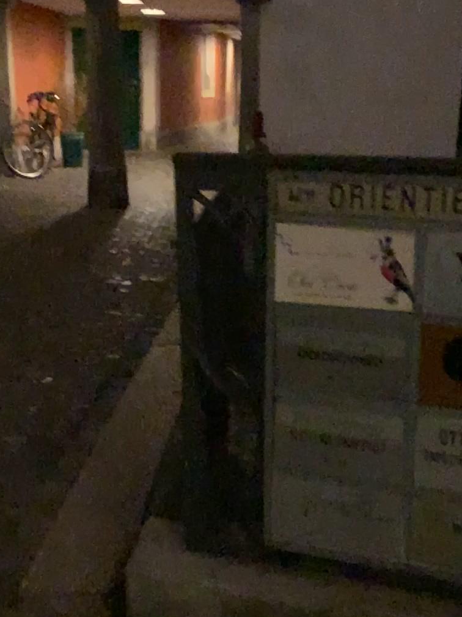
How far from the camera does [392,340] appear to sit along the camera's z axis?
2130 mm

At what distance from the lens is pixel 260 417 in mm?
2382

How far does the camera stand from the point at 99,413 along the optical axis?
4.40 meters

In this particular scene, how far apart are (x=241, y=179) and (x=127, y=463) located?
1.71 metres

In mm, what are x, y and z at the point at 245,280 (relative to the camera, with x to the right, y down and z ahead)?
(47, -85, 2977)

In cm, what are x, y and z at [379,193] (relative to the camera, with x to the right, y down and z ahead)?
(31, -24, 208)

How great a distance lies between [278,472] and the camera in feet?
7.58

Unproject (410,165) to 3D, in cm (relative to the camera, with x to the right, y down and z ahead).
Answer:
(38, -30, 205)

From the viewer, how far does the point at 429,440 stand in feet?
7.02

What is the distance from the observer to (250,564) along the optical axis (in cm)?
241

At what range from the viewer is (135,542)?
8.75ft

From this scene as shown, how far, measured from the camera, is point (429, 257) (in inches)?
80.9

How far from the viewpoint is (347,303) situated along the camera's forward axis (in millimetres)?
2154
